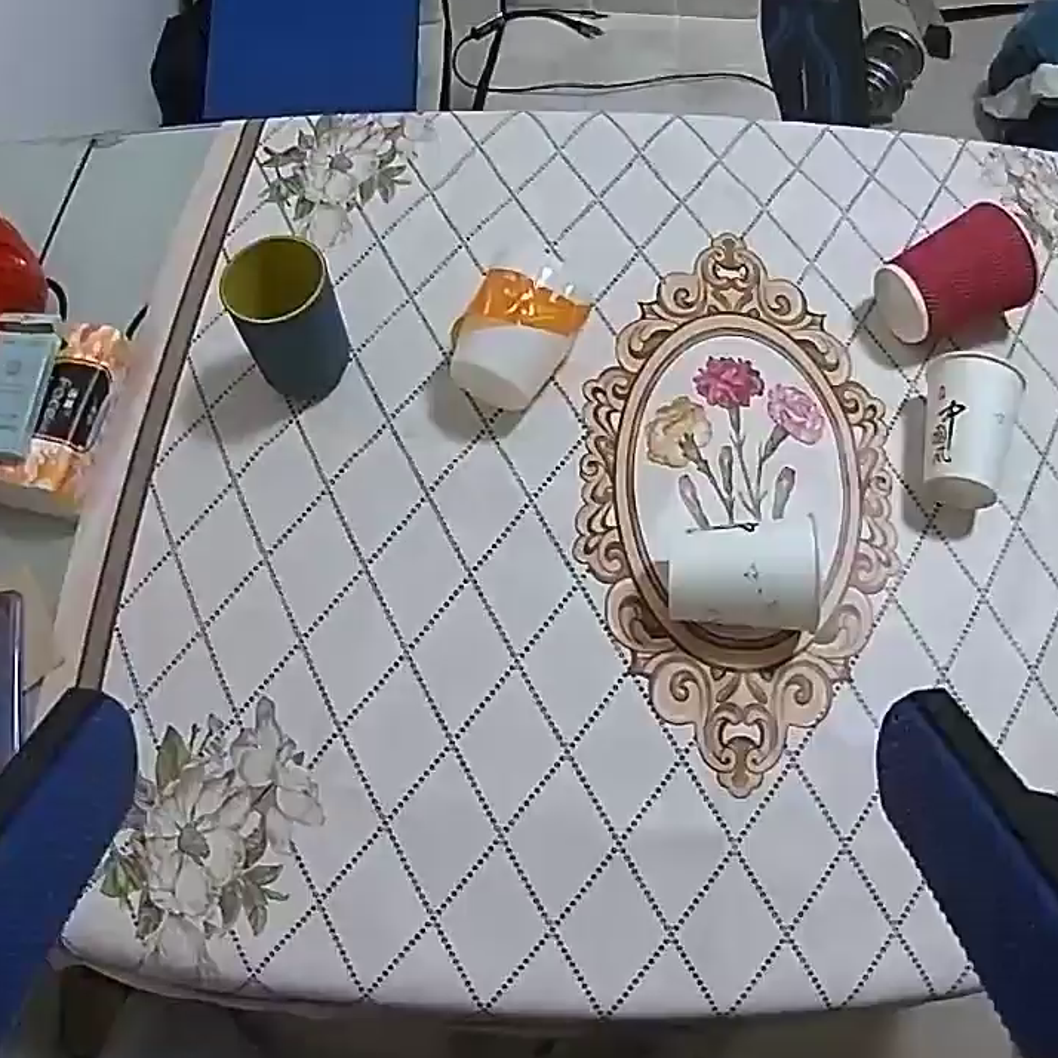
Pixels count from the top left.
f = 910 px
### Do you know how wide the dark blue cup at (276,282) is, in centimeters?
around 6.6 centimeters

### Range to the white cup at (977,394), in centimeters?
around 55.4 centimeters

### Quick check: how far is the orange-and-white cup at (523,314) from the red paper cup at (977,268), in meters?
around 0.338 meters

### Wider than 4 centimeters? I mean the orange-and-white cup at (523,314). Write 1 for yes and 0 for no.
1

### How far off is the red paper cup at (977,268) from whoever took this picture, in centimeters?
around 59.8 centimeters

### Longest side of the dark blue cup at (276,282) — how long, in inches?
around 4.7 inches

